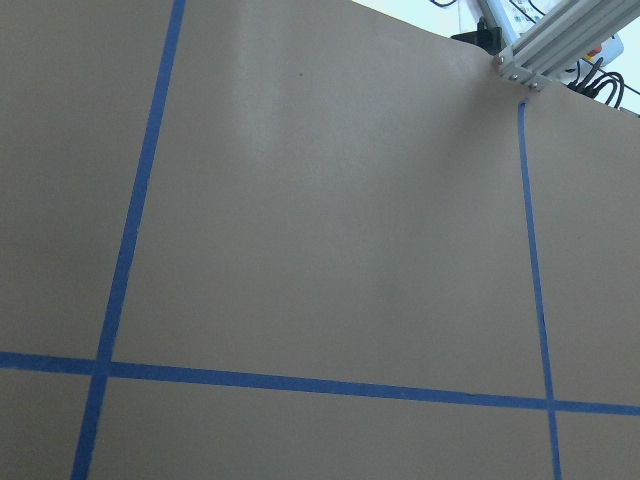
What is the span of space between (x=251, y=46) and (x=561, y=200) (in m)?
0.386

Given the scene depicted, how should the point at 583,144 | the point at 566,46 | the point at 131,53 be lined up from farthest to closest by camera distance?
the point at 583,144 → the point at 566,46 → the point at 131,53

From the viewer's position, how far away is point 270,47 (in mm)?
442

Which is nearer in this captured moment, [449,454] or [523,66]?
[449,454]

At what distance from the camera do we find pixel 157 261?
344mm

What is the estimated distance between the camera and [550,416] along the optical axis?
1.455 feet

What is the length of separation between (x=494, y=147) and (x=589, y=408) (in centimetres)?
28.9

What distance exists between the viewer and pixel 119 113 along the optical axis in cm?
36.6

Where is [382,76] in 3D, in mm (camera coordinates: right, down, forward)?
(65, -174, 488)

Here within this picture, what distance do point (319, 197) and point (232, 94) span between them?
0.119 m

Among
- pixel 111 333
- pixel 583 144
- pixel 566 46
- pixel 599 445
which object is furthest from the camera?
pixel 583 144

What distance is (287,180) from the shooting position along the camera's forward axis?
40.7 cm

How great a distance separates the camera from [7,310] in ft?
0.978

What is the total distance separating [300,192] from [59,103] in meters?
0.198

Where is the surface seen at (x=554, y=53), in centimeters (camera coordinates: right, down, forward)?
(26.1, -21.1, 51.7)

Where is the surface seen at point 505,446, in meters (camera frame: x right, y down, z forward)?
(0.165, 0.182, 0.414)

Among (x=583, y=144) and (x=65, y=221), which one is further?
(x=583, y=144)

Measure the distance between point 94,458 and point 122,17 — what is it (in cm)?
34.2

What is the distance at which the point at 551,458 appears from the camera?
1.408ft

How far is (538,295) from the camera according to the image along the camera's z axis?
483 mm

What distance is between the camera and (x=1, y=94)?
1.101 ft

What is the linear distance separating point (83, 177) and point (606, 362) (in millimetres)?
533

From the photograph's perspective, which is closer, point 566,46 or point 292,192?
point 292,192
